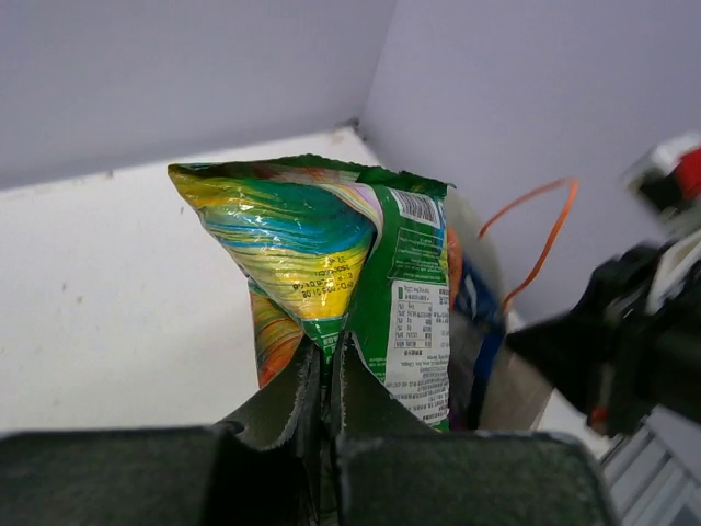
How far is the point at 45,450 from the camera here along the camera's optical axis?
0.032 meters

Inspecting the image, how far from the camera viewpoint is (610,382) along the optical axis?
0.224m

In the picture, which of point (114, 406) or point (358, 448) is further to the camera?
point (114, 406)

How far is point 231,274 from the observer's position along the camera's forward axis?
0.588 meters

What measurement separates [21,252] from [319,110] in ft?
1.740

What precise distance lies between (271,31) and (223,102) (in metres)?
0.132

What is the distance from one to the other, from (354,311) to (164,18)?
0.568 m

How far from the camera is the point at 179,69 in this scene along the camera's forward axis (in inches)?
23.64

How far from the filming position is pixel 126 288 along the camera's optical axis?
535 millimetres

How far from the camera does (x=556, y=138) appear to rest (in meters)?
0.585

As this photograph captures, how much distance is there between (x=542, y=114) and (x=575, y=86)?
2.17 inches

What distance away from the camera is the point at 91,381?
46.1cm

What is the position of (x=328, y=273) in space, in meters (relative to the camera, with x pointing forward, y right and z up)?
(0.128, -0.009, -0.002)

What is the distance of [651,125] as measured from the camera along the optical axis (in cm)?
49.2

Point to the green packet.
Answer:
(362, 285)

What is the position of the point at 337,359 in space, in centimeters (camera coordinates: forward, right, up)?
(11.2, -0.5, -2.5)

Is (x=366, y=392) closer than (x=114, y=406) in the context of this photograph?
Yes

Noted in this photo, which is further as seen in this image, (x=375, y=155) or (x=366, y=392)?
(x=375, y=155)
